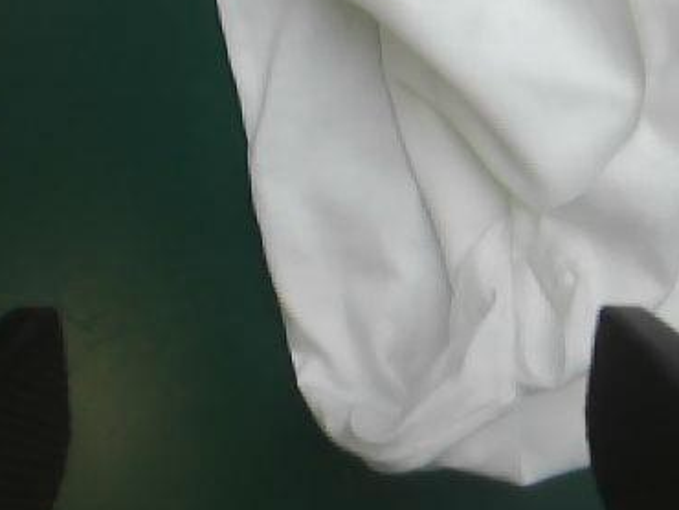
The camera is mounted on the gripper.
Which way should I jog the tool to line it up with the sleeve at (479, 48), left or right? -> right
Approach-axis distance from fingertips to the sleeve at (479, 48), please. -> 15.9 centimeters
